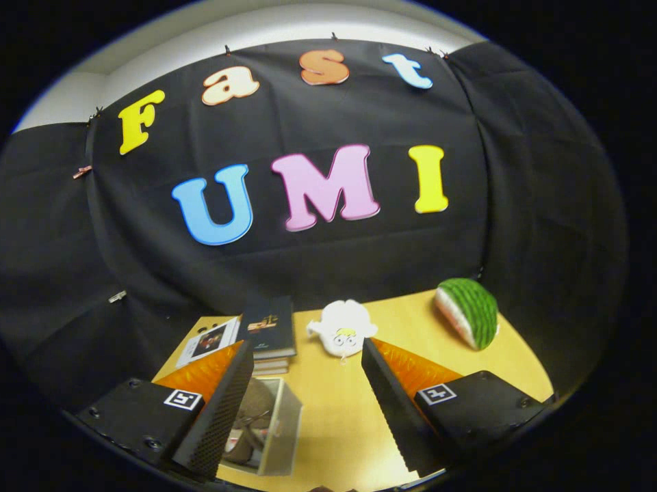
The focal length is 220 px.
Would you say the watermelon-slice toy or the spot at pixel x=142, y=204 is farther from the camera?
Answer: spot at pixel x=142, y=204
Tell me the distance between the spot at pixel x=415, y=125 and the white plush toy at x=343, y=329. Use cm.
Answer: 86
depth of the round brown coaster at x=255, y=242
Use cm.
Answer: no round brown coaster in this image
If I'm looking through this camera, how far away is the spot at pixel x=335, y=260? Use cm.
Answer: 88
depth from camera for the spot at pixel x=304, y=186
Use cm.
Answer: 77
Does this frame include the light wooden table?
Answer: yep
